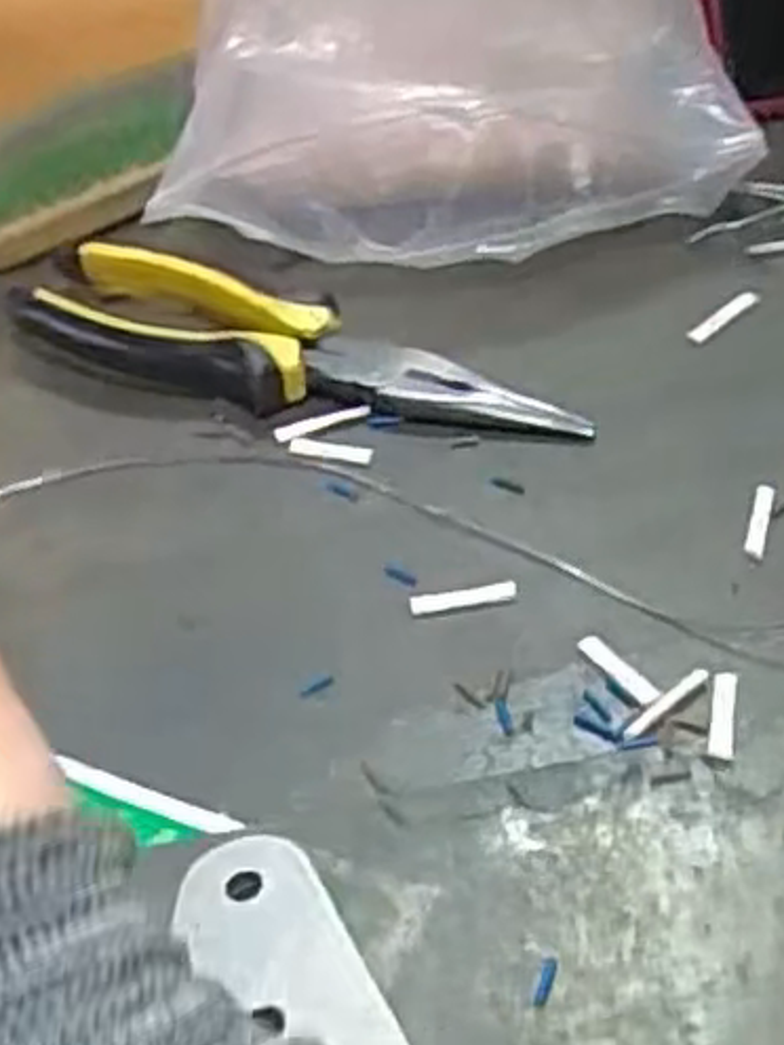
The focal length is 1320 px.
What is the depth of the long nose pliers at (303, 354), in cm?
42.2
